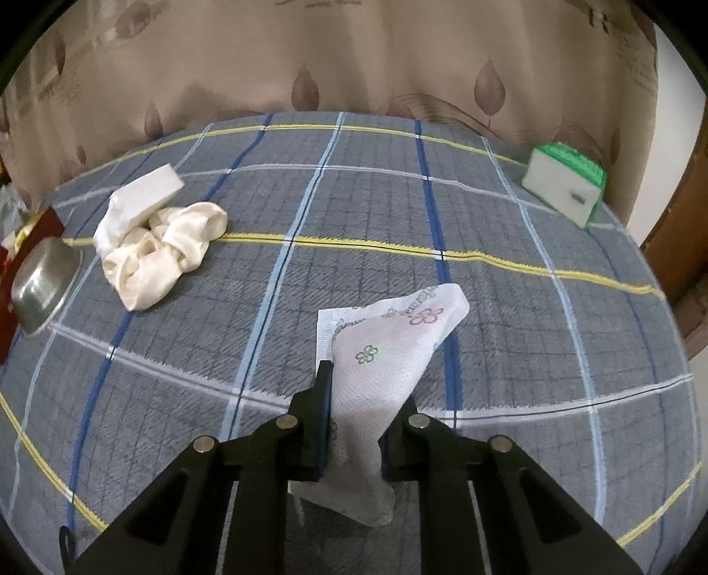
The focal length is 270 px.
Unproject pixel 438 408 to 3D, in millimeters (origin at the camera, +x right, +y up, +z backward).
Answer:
(41, -52, -120)

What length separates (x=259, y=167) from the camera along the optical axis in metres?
0.250

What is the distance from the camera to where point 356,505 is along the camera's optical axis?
0.260ft

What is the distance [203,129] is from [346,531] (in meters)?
0.491

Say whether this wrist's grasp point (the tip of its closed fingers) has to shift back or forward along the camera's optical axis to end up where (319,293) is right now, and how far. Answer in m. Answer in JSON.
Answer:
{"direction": "forward", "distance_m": 0.029}

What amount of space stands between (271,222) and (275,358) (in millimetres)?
112

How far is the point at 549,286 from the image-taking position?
6.69 inches

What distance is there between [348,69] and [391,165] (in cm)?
17.9

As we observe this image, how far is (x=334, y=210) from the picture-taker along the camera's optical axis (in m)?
0.205

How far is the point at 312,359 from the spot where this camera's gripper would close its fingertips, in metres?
0.023

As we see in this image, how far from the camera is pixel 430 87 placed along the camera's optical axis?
0.933 ft

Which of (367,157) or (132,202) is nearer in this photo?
(132,202)

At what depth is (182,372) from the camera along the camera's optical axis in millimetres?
124

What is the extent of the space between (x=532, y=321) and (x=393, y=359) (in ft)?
0.393

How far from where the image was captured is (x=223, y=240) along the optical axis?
0.608 ft

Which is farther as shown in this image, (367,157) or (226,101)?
(226,101)

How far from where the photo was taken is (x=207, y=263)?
0.561 ft

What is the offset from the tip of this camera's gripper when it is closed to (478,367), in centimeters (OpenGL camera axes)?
(6.6, 0.1, -0.3)

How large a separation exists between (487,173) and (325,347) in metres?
0.277

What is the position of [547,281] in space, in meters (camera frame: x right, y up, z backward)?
(0.151, 0.015, -0.173)

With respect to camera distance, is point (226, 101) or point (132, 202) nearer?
point (132, 202)

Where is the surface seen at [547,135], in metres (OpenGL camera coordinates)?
(0.313, 0.267, -0.293)

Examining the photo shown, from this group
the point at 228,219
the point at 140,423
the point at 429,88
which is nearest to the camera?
the point at 140,423

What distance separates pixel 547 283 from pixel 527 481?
0.559ft

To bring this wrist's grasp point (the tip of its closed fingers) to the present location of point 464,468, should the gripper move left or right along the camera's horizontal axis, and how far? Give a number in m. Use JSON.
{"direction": "right", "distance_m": 0.028}

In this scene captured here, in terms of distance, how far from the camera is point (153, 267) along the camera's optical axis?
0.450ft

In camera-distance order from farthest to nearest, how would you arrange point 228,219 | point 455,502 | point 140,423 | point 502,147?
point 502,147
point 228,219
point 140,423
point 455,502
